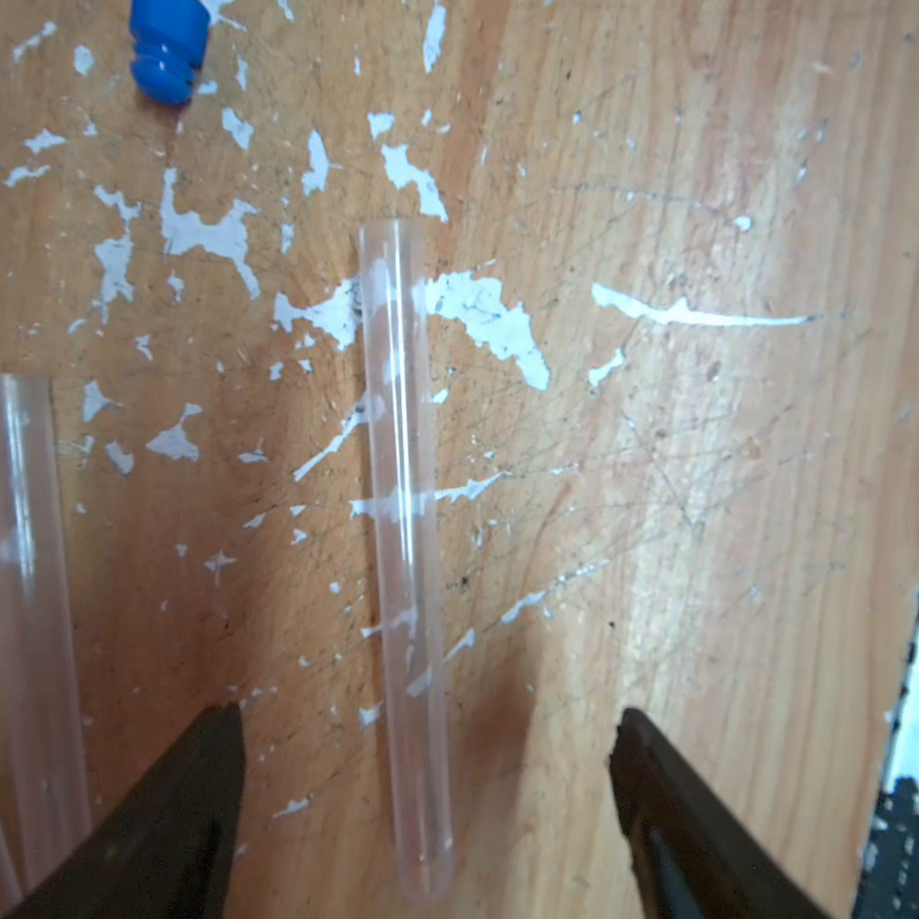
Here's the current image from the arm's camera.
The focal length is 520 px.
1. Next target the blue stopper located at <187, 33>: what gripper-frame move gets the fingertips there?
5.8cm left, 11.4cm up, 8.5cm forward
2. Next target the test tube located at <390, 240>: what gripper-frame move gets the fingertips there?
1.0cm left, 7.3cm up, 6.9cm forward
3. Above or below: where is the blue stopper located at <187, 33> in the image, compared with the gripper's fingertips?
above
